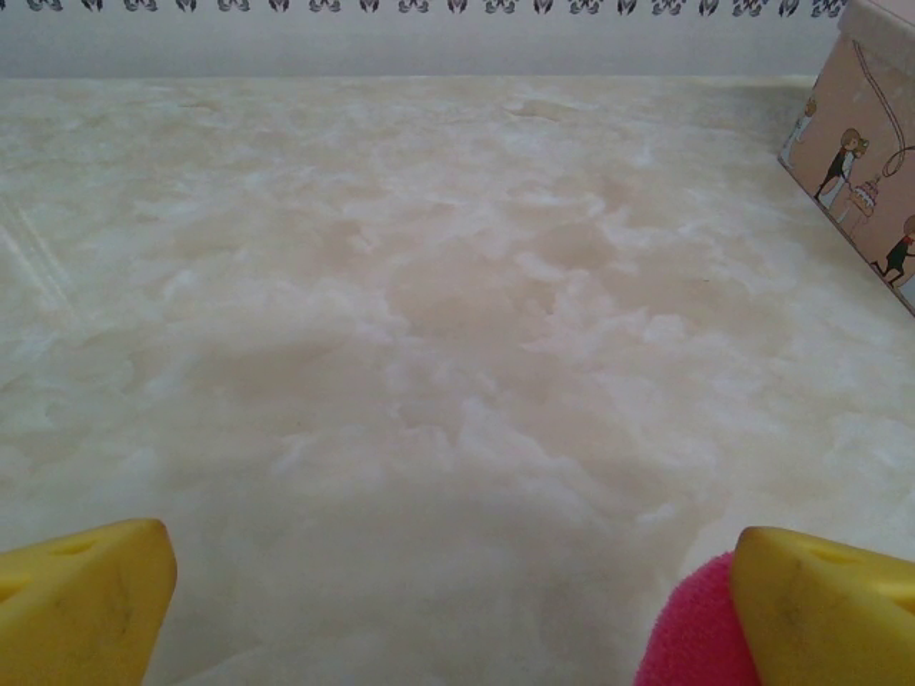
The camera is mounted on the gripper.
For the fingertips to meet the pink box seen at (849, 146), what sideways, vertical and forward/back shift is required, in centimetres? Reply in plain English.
The end effector reaches the pink box with its fingertips after moving 19.5 cm to the right, 4.1 cm up and 22.1 cm forward.
